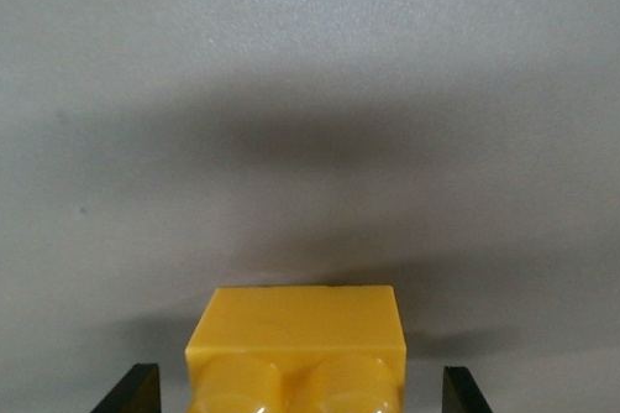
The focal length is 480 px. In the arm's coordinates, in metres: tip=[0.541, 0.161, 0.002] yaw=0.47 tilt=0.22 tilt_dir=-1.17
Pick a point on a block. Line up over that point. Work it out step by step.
Block: at (306, 360)
Going straight down, the gripper lands at: (305, 357)
Gap right in the image: about 0.004 m
Gap up in the image: about 0.024 m
Image right, in the arm's axes = (cos(yaw), sin(yaw)) = (cos(0.47), sin(0.47)) = (0.892, 0.453)
Image up, in the arm's axes = (-sin(yaw), cos(yaw)) = (-0.453, 0.892)
Move = gap right * image right + gap up * image up = 0.004 * (0.892, 0.453) + 0.024 * (-0.453, 0.892) = (-0.007, 0.023) m
New position = tip + move = (0.541, 0.161) + (-0.007, 0.023) = (0.534, 0.184) m
Distance to move = sqrt((-0.007)^2 + 0.023^2) = 0.024 m
Already lined up (within 0.02 m)? 0.024 >= 0.02, so no
